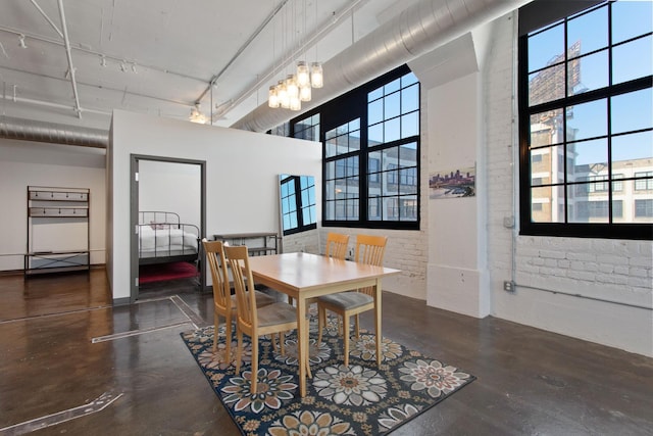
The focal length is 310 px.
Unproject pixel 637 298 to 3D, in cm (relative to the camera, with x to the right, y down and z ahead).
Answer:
(267, 69, 265)

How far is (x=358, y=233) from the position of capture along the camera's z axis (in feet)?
17.7

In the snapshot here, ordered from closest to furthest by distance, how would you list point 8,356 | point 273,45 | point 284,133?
point 8,356 → point 273,45 → point 284,133

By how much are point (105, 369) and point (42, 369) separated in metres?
0.50

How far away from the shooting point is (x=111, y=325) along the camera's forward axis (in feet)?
11.3

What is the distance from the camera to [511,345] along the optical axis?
285 cm

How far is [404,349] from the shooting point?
2.76 m

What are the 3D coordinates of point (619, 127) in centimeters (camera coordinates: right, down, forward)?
(269, -83, 283)

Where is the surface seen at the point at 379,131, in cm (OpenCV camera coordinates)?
(88, -145, 517)

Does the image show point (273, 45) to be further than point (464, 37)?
Yes

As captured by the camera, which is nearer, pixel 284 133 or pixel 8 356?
pixel 8 356

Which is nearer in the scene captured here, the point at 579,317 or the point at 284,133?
the point at 579,317

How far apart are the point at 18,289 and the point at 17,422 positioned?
4522mm

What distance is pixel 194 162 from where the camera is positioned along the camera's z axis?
4.76 meters

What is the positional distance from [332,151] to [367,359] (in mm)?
4398

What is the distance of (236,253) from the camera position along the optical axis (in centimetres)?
215

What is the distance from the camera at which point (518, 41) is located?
3508 mm

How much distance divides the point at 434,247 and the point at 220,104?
16.2 feet

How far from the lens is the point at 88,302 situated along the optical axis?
14.1 feet

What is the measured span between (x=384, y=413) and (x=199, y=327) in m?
2.27

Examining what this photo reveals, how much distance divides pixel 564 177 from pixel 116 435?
4248 millimetres

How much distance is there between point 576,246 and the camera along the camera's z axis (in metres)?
3.02

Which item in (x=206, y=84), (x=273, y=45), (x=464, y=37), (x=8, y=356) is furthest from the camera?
(x=206, y=84)
